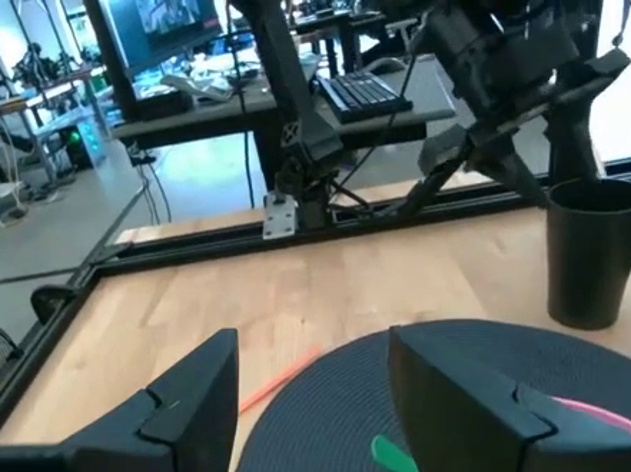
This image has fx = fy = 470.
- lateral and vertical fingertip move to the green utensil seen at (388,455): Right: 0.06 m, down: 0.14 m
- remaining fingertip advance to the green utensil seen at (388,455): 0.12 m
